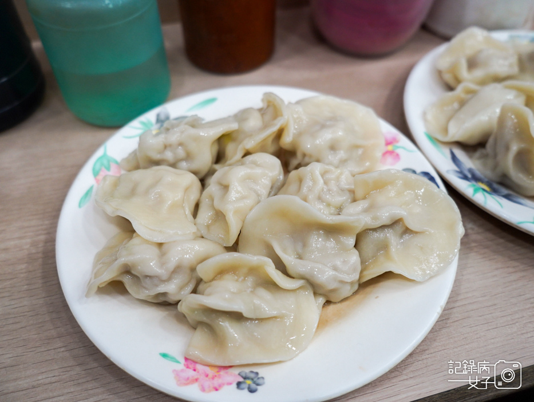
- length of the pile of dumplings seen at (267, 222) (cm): 20.0
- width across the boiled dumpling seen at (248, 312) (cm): 7.1
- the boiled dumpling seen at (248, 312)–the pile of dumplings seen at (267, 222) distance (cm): 5.2
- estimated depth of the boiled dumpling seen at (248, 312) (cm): 26.6
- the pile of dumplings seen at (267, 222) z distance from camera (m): 0.293
